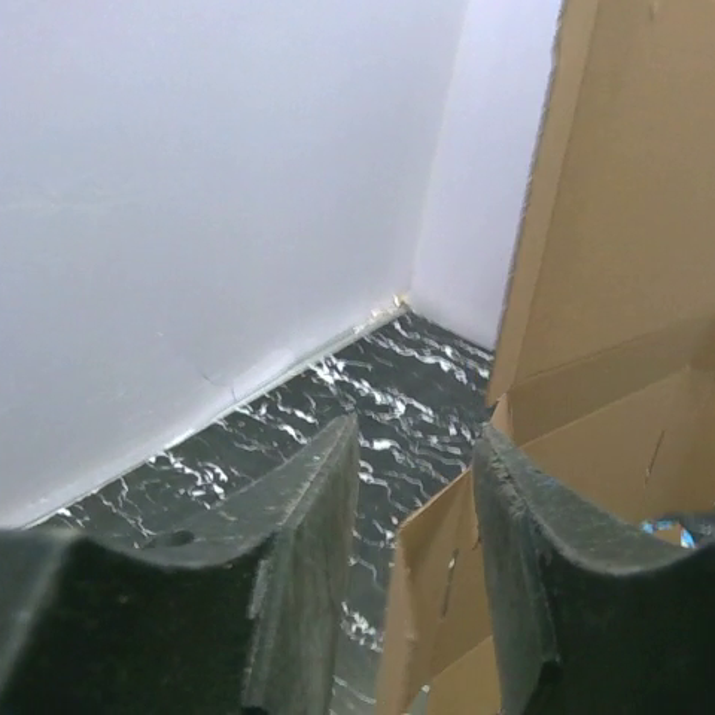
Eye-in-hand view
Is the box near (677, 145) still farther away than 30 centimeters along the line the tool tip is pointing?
No
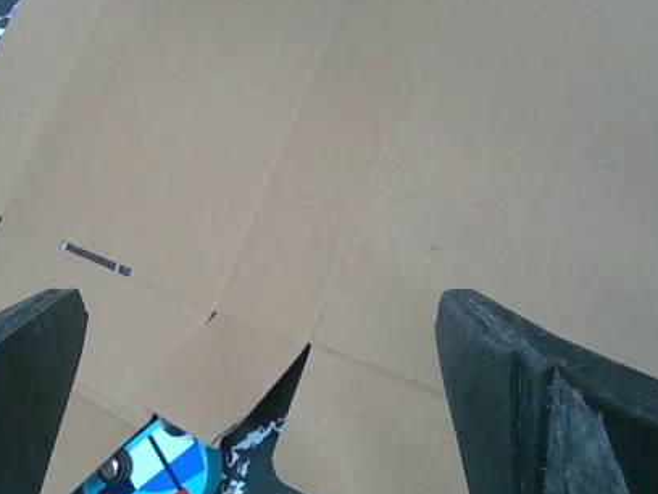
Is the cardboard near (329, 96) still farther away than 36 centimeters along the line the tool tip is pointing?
No
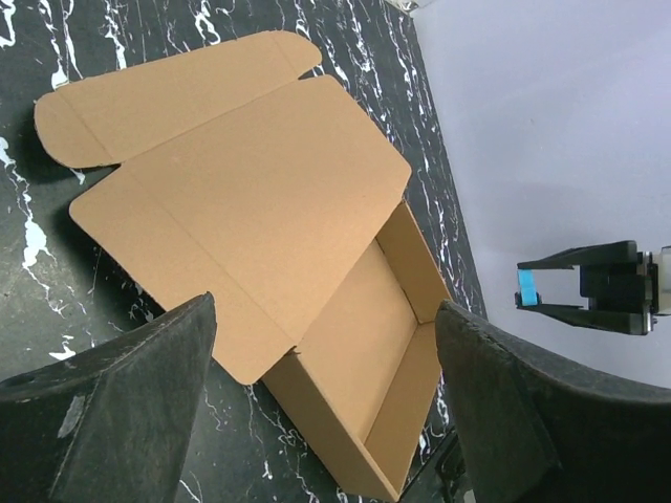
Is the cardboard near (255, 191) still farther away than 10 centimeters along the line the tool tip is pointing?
Yes
